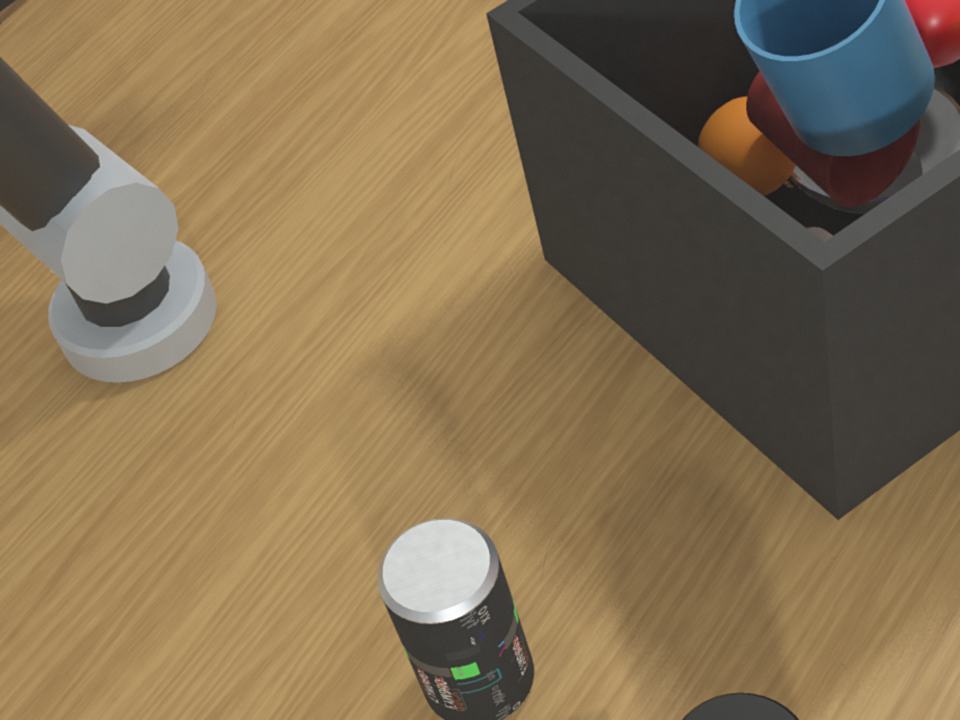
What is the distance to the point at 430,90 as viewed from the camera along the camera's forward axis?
135.5 centimetres

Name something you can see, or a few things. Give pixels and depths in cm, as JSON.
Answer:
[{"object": "can", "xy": [457, 620], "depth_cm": 89.6}]

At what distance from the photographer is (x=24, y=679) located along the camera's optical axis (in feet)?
3.50

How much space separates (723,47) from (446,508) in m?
0.37

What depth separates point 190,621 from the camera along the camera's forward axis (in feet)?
3.51

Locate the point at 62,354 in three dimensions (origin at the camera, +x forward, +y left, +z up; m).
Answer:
(1.244, 0.301, 0.004)

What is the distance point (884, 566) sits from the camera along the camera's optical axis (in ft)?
3.28

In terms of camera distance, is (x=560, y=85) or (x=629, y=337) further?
(x=629, y=337)

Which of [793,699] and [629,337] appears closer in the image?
[793,699]

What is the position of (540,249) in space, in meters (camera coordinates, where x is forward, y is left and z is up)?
(1.220, -0.043, 0.078)

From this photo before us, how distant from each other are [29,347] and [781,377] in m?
0.57

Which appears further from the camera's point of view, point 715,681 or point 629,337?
point 629,337

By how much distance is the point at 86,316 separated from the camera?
1.21 meters

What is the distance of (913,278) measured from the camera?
36.16 inches

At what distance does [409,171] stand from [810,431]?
435mm

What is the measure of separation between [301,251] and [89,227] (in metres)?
0.20

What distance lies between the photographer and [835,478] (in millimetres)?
996

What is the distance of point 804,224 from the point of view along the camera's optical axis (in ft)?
3.88
